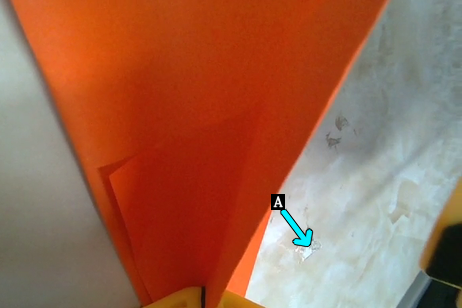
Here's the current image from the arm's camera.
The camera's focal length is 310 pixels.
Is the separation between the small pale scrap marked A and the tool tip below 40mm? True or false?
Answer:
false
